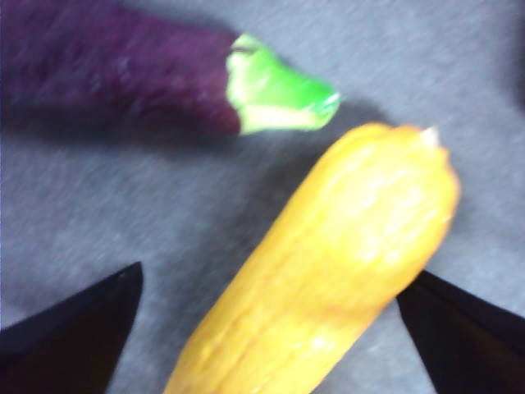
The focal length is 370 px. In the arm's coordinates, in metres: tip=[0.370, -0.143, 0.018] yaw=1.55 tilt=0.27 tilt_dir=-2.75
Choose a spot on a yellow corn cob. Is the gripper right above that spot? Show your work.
Yellow corn cob: pixel (327, 279)
Where the gripper would land: (268, 272)
Error right in the image ≈ 0.020 m
Error up in the image ≈ 0.008 m
Image right, in the arm's axes = (cos(yaw), sin(yaw)) = (cos(1.55), sin(1.55)) = (0.021, 1.000)
Image up, in the arm's axes = (-sin(yaw), cos(yaw)) = (-1.000, 0.021)
Move = error right * image right + error up * image up = 0.020 * (0.021, 1.000) + 0.008 * (-1.000, 0.021) = (-0.008, 0.020) m
Target = tip + move = (0.370, -0.143) + (-0.008, 0.020) = (0.362, -0.123) m
Distance to move = sqrt((-0.008)^2 + 0.020^2) = 0.022 m
Lined up (within 0.02 m)? 0.022 >= 0.02, so no
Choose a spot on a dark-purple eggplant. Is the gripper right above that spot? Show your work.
Dark-purple eggplant: pixel (107, 74)
Where the gripper would land: (268, 272)
Error right in the image ≈ -0.042 m
Error up in the image ≈ 0.064 m
Image right, in the arm's axes = (cos(yaw), sin(yaw)) = (cos(1.55), sin(1.55)) = (0.021, 1.000)
Image up, in the arm's axes = (-sin(yaw), cos(yaw)) = (-1.000, 0.021)
Move = error right * image right + error up * image up = -0.042 * (0.021, 1.000) + 0.064 * (-1.000, 0.021) = (-0.065, -0.041) m
Target = tip + move = (0.370, -0.143) + (-0.065, -0.041) = (0.305, -0.184) m
Distance to move = sqrt((-0.065)^2 + (-0.041)^2) = 0.077 m
Lined up (within 0.02 m)? 0.077 >= 0.02, so no
